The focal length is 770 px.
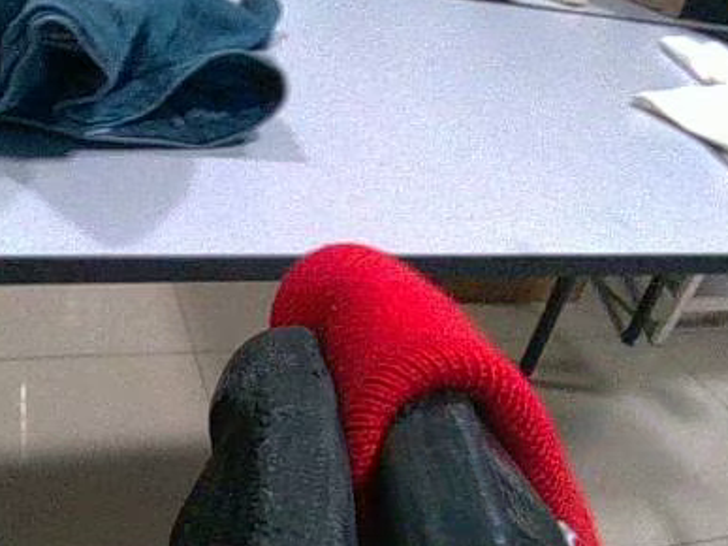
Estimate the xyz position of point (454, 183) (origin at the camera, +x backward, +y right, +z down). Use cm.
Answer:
(-48.7, 5.5, -5.5)

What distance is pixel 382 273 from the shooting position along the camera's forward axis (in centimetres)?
8.9

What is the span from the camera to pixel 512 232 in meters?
0.449

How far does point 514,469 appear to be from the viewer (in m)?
0.069

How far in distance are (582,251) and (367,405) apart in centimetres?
40.3

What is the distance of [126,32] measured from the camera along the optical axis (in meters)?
0.370

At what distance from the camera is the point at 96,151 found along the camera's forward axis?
41.2 cm

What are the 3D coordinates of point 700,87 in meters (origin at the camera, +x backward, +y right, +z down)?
(-0.812, 0.334, -0.184)

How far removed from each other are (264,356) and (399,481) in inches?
0.77

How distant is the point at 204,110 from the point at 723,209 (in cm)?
36.7

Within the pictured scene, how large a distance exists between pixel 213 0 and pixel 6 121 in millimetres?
233

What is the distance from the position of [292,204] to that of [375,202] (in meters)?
0.050

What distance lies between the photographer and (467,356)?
73mm

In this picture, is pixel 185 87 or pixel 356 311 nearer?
pixel 356 311

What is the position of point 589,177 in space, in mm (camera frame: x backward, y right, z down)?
(-552, 155, -65)

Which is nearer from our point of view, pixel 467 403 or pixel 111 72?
pixel 467 403

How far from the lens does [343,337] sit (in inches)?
3.14

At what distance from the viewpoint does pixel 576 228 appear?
1.560 ft

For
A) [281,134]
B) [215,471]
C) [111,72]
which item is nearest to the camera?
[215,471]

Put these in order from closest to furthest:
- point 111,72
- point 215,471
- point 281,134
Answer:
point 215,471 < point 111,72 < point 281,134

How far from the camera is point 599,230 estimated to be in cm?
48.1

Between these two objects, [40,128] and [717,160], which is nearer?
[40,128]

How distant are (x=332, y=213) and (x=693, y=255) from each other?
0.234m
